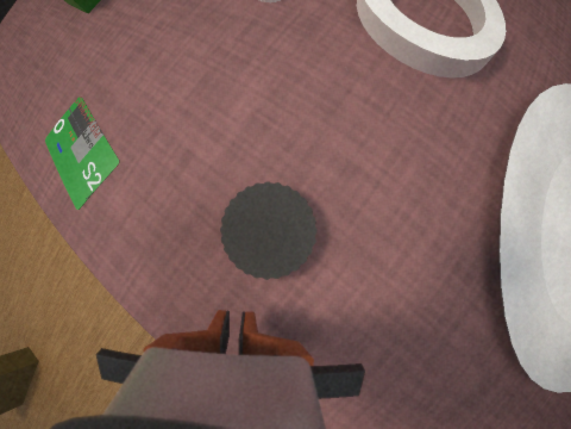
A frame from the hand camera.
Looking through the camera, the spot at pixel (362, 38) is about 6.9 inches away.
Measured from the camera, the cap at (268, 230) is 6.3 inches away.
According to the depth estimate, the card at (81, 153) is 7.5 inches from the camera.
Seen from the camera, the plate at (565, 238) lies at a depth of 5.8 inches.
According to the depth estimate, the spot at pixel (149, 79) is 7.5 inches from the camera.
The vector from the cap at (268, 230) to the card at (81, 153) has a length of 6.4 inches.
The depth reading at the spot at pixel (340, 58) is 6.9 inches.
